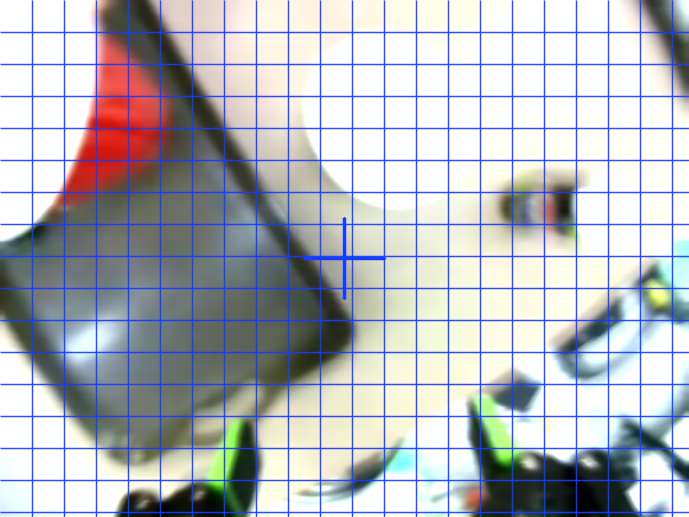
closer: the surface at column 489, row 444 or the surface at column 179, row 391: The surface at column 489, row 444.
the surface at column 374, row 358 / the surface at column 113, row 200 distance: 0.257m.
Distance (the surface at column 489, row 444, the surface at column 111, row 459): 0.375m.
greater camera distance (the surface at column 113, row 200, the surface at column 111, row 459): The surface at column 111, row 459.
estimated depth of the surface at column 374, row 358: 0.340m.
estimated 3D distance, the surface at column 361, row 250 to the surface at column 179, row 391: 0.198m.
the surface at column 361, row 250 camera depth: 0.317m.
